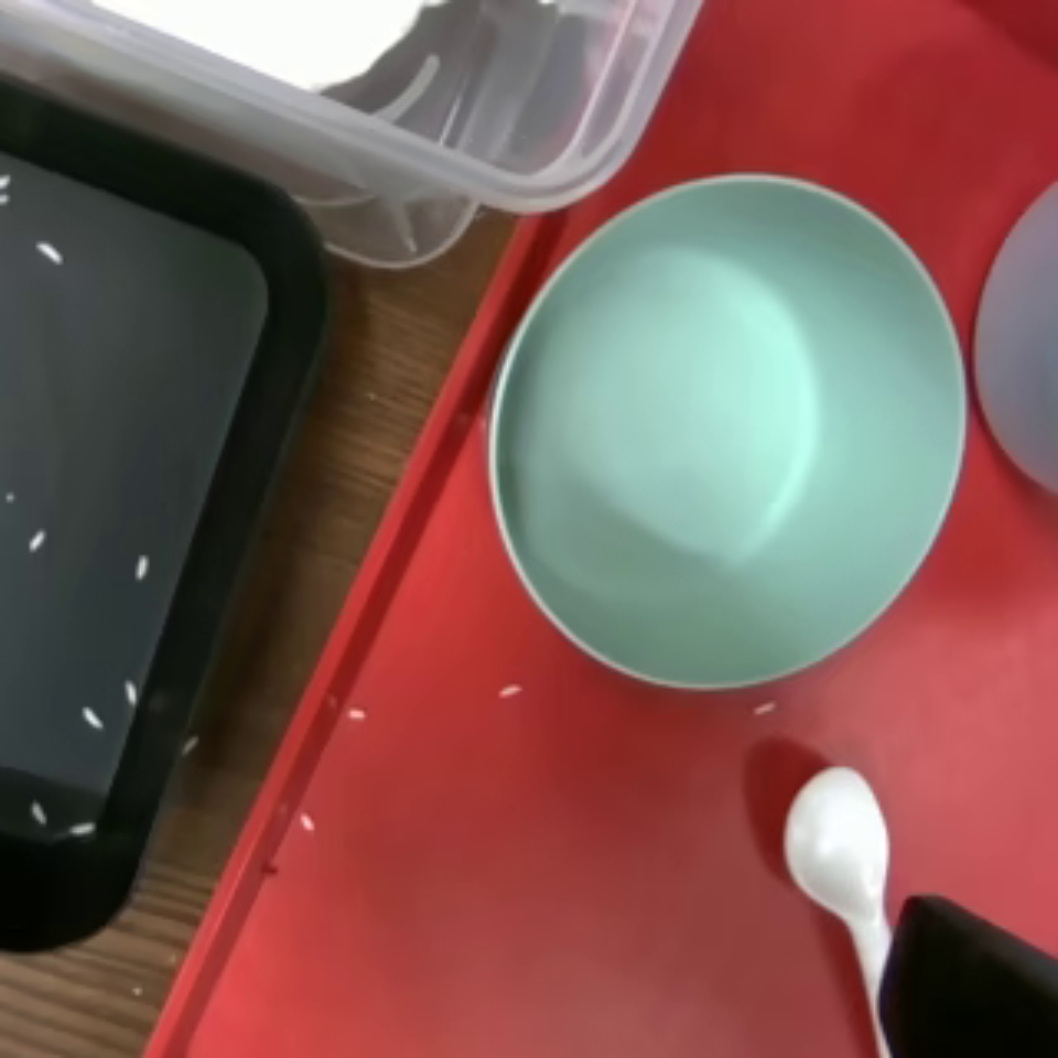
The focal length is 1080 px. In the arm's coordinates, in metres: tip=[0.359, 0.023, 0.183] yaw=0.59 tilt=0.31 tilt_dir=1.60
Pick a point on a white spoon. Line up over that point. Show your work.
White spoon: at (838, 844)
Going straight down, the gripper lands at: (247, 576)
Gap right in the image ≈ 0.175 m
Gap up in the image ≈ -0.088 m
Image right, in the arm's axes = (cos(yaw), sin(yaw)) = (cos(0.59), sin(0.59)) = (0.831, 0.556)
Image up, in the arm's axes = (-sin(yaw), cos(yaw)) = (-0.556, 0.831)
Move = gap right * image right + gap up * image up = 0.175 * (0.831, 0.556) + (-0.088) * (-0.556, 0.831) = (0.194, 0.024) m
Target = tip + move = (0.359, 0.023) + (0.194, 0.024) = (0.553, 0.047) m
Length of the move = sqrt(0.194^2 + 0.024^2) = 0.195 m
Already lined up (within 0.02 m)? 0.195 >= 0.02, so no
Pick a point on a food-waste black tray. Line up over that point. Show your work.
Food-waste black tray: at (123, 325)
Going straight down, the gripper lands at: (247, 576)
Gap right in the image ≈ -0.028 m
Gap up in the image ≈ 0.060 m
Image right, in the arm's axes = (cos(yaw), sin(yaw)) = (cos(0.59), sin(0.59)) = (0.831, 0.556)
Image up, in the arm's axes = (-sin(yaw), cos(yaw)) = (-0.556, 0.831)
Move = gap right * image right + gap up * image up = -0.028 * (0.831, 0.556) + 0.060 * (-0.556, 0.831) = (-0.057, 0.034) m
Target = tip + move = (0.359, 0.023) + (-0.057, 0.034) = (0.302, 0.057) m
Length of the move = sqrt((-0.057)^2 + 0.034^2) = 0.066 m
Already lined up (within 0.02 m)? 0.066 >= 0.02, so no
